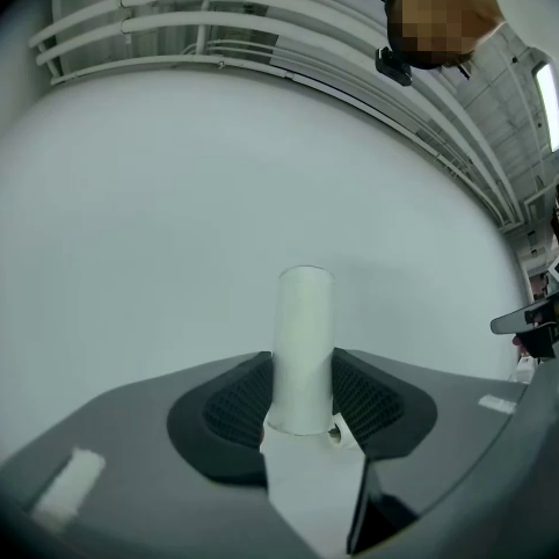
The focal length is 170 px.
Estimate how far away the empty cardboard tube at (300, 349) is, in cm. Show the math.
Actual span ≈ 4.0 cm
Edges: (272, 349), (333, 350)
Apparent span = sqrt((333 - 272)^2 + (350 - 349)^2) = 61 px
Distance from the camera = focal length * actual span / apparent span = 170 * 4.0 / 61 = 11.1 cm
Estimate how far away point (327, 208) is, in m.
0.496
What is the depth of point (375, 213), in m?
0.578
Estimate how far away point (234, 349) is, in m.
0.292
